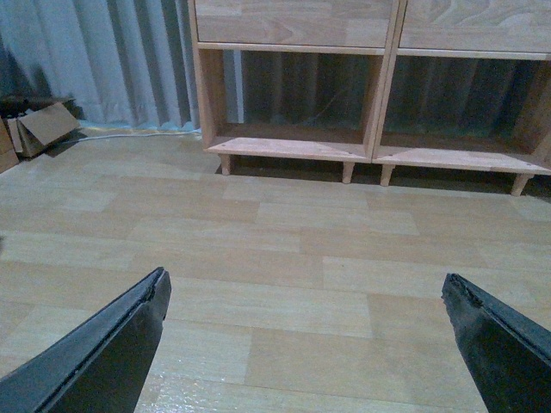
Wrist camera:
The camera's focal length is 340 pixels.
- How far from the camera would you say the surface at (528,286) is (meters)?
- Somewhere near 0.830m.
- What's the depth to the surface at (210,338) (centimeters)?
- That's 69.2cm.
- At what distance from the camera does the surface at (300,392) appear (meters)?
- About 0.605m from the camera.
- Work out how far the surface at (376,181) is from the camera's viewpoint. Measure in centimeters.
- Around 125.9cm.
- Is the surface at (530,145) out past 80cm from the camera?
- yes
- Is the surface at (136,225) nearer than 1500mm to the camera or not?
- yes
